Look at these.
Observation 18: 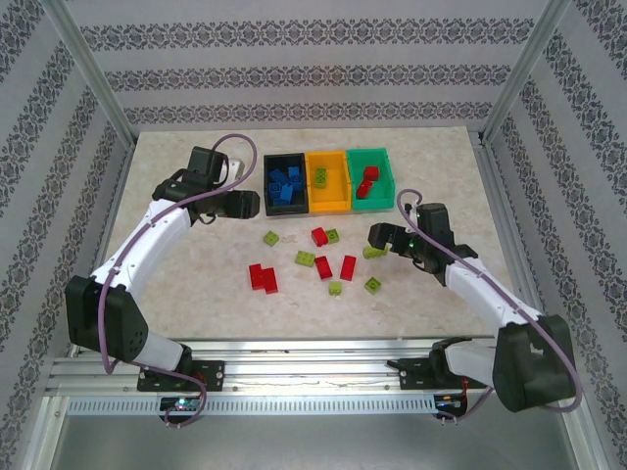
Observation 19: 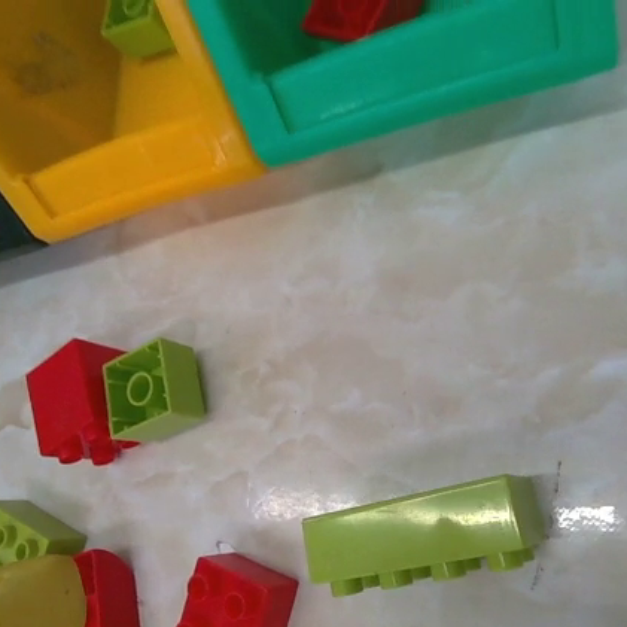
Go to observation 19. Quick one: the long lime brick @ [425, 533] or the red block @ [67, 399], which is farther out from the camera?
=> Of the red block @ [67, 399] and the long lime brick @ [425, 533], the one with the larger depth is the red block.
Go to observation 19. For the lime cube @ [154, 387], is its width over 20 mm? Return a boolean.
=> True
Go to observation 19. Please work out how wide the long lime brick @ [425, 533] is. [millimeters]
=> The width across the long lime brick @ [425, 533] works out to 24 mm.
